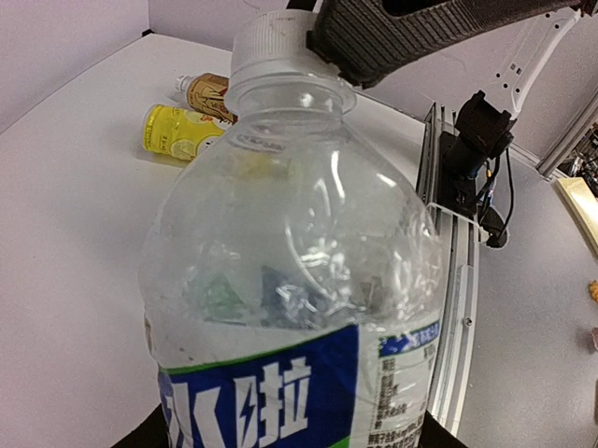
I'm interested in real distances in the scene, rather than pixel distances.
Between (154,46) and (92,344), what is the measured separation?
2.174 feet

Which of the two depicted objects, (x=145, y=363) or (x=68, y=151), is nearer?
(x=145, y=363)

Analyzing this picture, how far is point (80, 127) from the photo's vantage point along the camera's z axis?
1.442 ft

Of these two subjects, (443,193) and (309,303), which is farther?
(443,193)

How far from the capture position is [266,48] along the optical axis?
0.061 metres

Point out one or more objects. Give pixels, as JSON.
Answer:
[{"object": "clear bottle", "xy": [291, 253]}]

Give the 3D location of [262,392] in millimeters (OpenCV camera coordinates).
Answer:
(-4, 26, 43)

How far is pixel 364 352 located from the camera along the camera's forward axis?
0.043 meters

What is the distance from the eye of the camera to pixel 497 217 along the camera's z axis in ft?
1.480

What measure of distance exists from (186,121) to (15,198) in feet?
0.934

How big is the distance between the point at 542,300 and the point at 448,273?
0.637ft

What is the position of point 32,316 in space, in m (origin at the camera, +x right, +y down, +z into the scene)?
(-0.287, 0.109, 0.262)

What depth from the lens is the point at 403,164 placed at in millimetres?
503

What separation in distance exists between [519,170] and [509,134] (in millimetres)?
263

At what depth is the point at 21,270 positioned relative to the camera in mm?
288

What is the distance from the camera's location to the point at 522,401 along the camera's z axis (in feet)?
0.916

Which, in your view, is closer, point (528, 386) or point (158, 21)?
point (528, 386)

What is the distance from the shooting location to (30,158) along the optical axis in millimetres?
387
